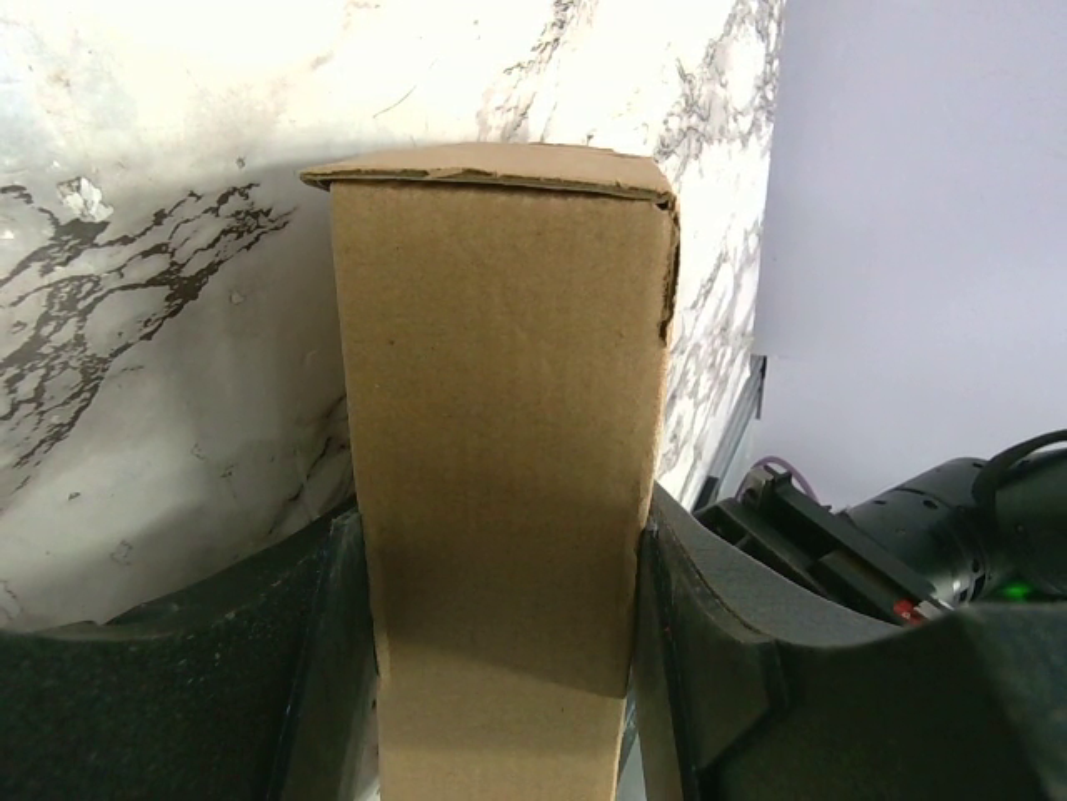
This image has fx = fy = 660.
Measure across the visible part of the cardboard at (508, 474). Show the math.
Physical span ≈ 5.0 cm
Edge pixels: (357, 491), (654, 459)
Span in pixels = √((654 - 357)² + (491 - 459)²) = 299 px
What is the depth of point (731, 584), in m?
0.084
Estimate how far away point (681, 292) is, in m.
0.404
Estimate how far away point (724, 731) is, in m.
0.071
